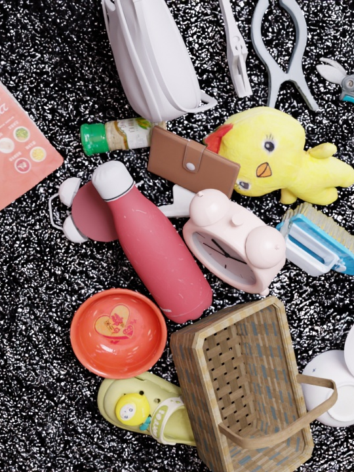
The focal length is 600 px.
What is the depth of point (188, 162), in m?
0.77
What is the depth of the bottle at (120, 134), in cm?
78.9
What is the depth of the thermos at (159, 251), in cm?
77.3
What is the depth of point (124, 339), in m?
0.82
